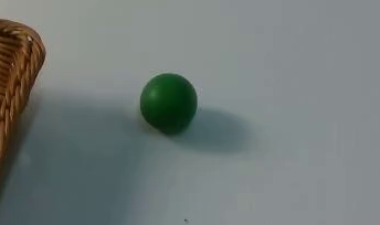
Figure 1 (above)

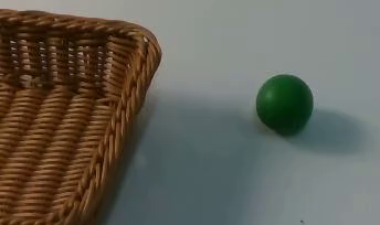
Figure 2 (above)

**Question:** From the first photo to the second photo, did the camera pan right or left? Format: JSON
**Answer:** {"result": "left"}

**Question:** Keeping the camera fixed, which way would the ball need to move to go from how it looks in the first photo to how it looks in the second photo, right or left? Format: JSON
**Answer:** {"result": "right"}

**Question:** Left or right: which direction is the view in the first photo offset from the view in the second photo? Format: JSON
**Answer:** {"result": "right"}

